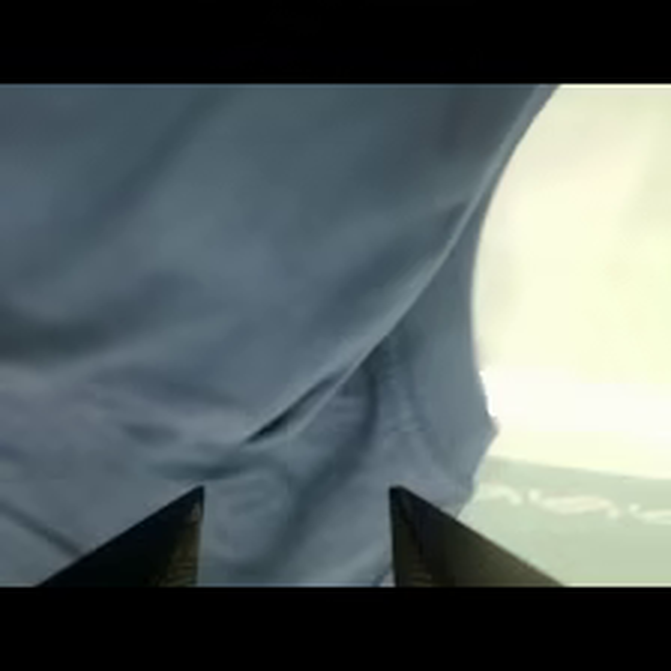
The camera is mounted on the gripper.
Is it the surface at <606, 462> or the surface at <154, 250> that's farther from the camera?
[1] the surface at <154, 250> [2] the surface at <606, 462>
[2] the surface at <606, 462>

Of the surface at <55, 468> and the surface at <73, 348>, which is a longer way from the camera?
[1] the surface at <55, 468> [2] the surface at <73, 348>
[1] the surface at <55, 468>

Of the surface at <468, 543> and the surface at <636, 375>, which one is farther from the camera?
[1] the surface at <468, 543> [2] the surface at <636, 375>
[2] the surface at <636, 375>

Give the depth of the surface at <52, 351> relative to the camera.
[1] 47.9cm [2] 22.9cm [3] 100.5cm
[2] 22.9cm

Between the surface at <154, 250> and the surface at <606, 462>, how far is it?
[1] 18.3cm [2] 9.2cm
[1] 18.3cm

